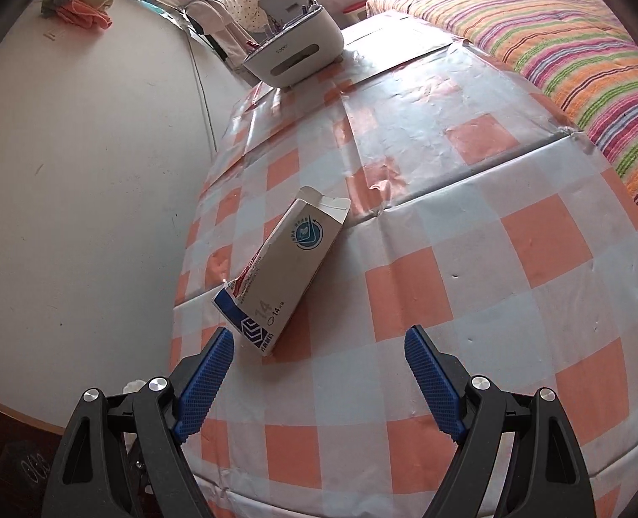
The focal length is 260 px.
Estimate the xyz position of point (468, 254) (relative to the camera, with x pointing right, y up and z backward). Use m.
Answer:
(0.101, 0.003, -0.156)

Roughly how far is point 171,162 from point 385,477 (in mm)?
833

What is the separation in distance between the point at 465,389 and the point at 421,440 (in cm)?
9.0

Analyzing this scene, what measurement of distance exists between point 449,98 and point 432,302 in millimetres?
220

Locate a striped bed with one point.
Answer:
[570, 51]

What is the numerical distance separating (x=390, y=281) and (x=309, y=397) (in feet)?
0.356

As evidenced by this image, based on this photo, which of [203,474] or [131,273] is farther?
[131,273]

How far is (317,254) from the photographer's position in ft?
0.648

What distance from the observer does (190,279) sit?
1.214ft

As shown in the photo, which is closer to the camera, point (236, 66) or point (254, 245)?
point (254, 245)

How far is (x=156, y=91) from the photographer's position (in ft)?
2.041

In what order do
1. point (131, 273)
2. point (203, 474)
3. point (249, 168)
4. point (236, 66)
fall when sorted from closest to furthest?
1. point (203, 474)
2. point (249, 168)
3. point (131, 273)
4. point (236, 66)

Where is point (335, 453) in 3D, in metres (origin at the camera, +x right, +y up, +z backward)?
(0.012, -0.140, -0.149)

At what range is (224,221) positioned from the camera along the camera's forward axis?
373 millimetres

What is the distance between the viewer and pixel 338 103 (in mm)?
329

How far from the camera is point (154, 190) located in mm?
578

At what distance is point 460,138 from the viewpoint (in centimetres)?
19.2

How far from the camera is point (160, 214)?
1.912ft
